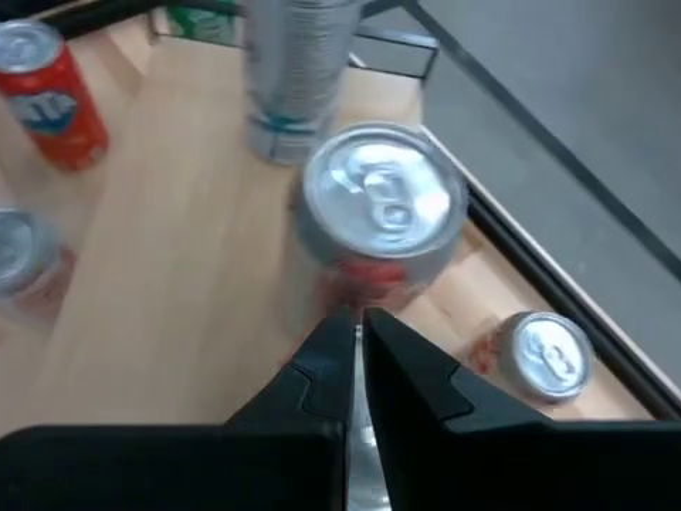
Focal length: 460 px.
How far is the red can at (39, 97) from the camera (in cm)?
36.6
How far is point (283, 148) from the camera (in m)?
0.278
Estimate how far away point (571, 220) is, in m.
1.541
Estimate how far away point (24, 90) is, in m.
0.343
